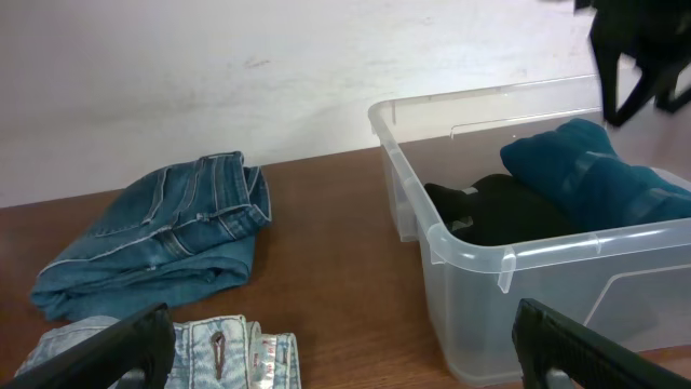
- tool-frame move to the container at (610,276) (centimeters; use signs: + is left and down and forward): (-14.4, 5.0, 8.0)
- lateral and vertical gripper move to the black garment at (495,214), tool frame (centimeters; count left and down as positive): (-13.3, 8.0)
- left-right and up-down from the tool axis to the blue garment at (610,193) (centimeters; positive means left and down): (-23.2, 6.1)
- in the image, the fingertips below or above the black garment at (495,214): below
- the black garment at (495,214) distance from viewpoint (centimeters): 31.2
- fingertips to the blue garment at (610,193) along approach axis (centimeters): 20.5
